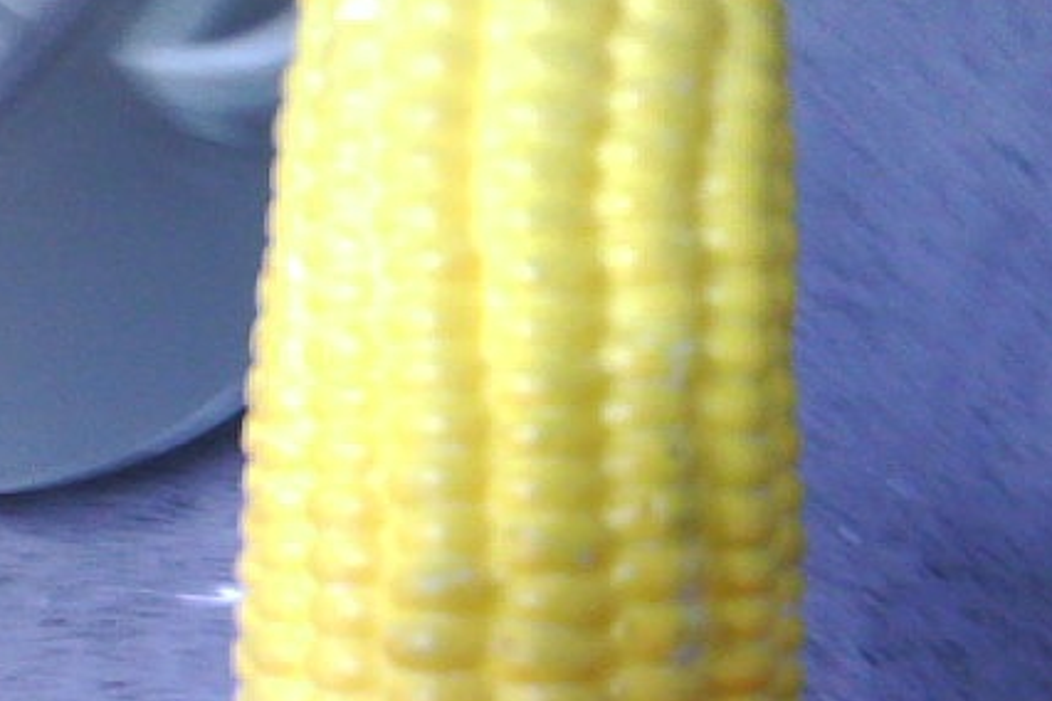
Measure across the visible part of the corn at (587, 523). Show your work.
Real size ≈ 4.2 cm
Edges: (243, 523), (798, 523)
Size in the image = 798 - 243 = 555 px
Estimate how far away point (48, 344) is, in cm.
24.0
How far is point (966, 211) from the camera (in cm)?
29.5
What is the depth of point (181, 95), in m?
0.208
